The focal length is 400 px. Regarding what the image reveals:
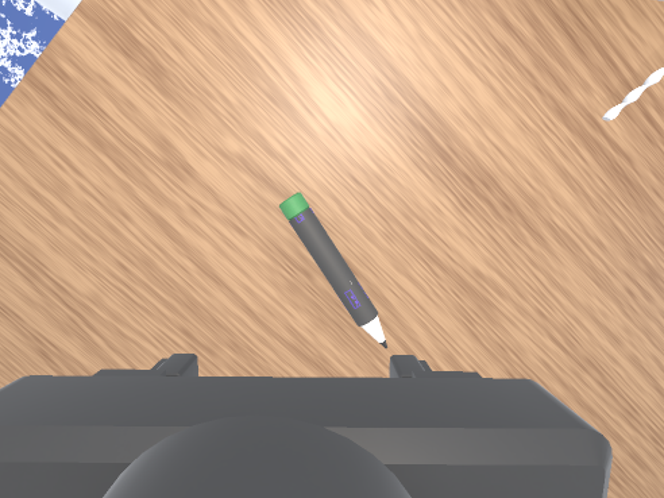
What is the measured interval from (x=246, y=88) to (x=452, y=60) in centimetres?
12.9

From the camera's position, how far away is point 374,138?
0.260 metres

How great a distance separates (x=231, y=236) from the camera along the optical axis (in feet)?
0.877

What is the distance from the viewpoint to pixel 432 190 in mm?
265

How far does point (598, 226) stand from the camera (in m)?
0.269

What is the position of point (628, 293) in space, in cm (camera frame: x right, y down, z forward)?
(20.3, 3.1, 27.5)

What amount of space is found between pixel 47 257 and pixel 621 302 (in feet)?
1.303

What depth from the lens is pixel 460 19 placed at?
0.827ft

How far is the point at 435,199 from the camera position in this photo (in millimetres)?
266

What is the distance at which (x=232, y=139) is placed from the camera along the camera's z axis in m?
0.259

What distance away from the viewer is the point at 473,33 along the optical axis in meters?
0.253

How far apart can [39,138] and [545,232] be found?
0.339 metres

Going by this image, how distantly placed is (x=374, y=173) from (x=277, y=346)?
137mm

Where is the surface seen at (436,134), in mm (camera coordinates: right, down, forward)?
(67, -73, 260)
